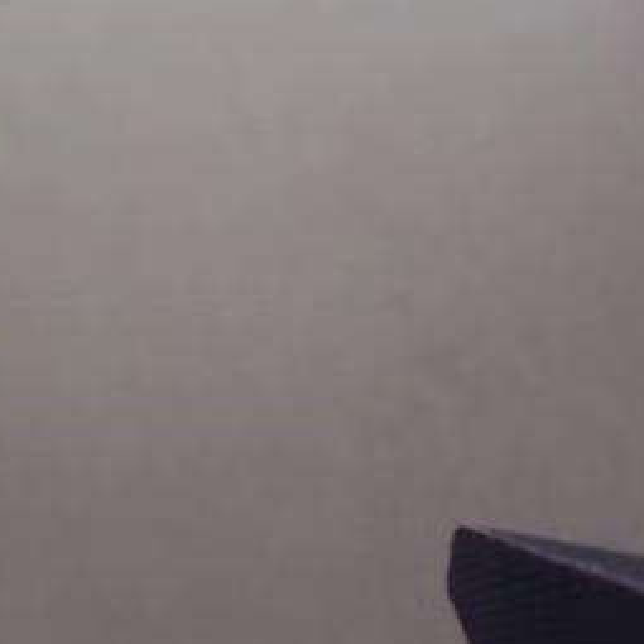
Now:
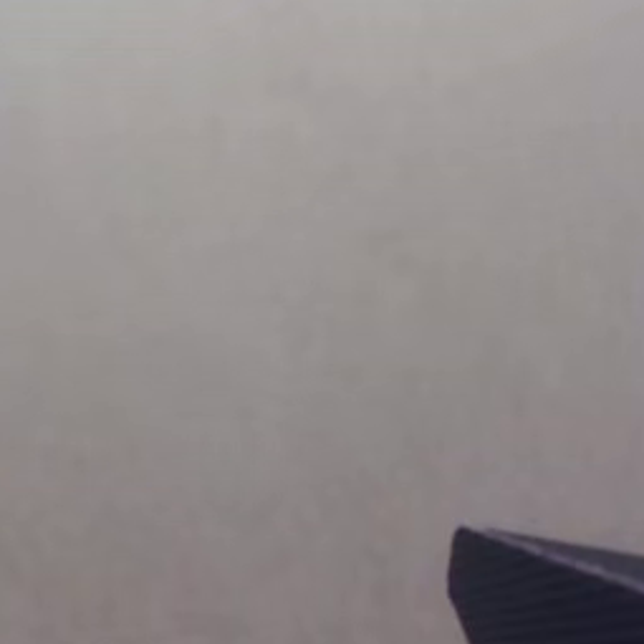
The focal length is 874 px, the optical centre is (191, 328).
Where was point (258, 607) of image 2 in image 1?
[262, 614]
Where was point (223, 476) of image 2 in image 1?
[233, 498]
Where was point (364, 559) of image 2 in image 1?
[354, 575]
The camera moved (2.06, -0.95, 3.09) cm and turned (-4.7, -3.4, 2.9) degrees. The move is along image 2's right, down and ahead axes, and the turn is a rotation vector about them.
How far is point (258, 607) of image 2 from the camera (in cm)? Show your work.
In image 1: (262, 614)
Lens distortion: too large to triangulate
Depth by eye ≈ 20.6 cm
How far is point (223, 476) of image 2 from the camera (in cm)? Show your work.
In image 1: (233, 498)
Lens distortion: small
Corrected for the turn = (233, 498) rotated by (4.7, 3.4, -2.9) degrees = (291, 422)
Shift in x = 291 − 223 = 68 px
Pixels from centre = 291 − 191 = 100 px
Depth = (focal length × move right − pixels from centre × move ahead) / shift = (874 × 2.06 − 100 × 3.09) / 68 = (1800.44 − 309) / 68 = 1491.44 / 68 = 21.9 cm
